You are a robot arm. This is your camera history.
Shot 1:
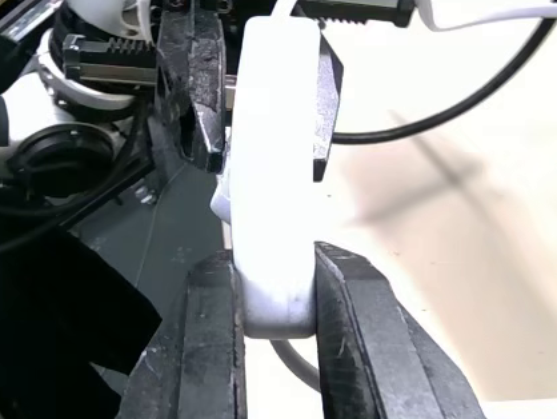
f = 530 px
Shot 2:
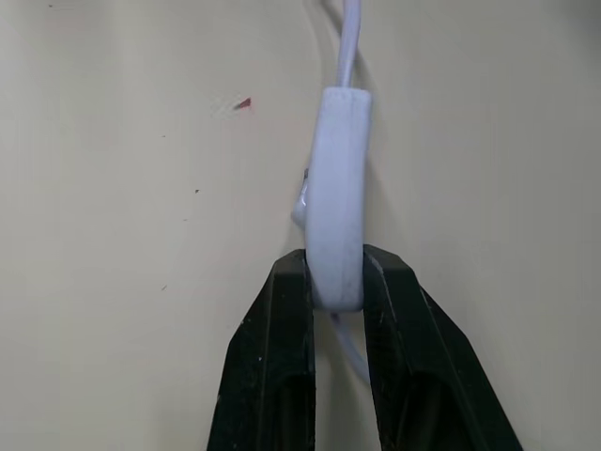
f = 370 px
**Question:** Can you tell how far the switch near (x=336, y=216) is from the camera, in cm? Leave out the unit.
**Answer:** 8.8

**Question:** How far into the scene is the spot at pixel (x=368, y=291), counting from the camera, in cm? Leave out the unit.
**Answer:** 7.9

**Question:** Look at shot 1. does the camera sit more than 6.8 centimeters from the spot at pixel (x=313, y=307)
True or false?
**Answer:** true

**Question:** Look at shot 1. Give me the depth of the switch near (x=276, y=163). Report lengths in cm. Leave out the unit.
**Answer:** 9.2

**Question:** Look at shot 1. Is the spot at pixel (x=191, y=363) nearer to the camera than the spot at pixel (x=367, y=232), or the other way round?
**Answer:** spot at pixel (x=191, y=363)

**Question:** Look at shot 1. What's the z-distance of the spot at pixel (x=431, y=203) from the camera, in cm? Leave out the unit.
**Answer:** 27.8

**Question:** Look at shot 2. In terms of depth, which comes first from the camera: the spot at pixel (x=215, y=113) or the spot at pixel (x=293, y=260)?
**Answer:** spot at pixel (x=293, y=260)

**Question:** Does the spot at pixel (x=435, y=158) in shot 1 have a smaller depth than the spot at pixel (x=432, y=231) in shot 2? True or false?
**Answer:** false

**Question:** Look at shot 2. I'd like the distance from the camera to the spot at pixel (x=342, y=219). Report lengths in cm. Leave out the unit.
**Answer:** 8.8

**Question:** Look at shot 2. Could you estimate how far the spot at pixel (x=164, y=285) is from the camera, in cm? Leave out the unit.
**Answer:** 11.2

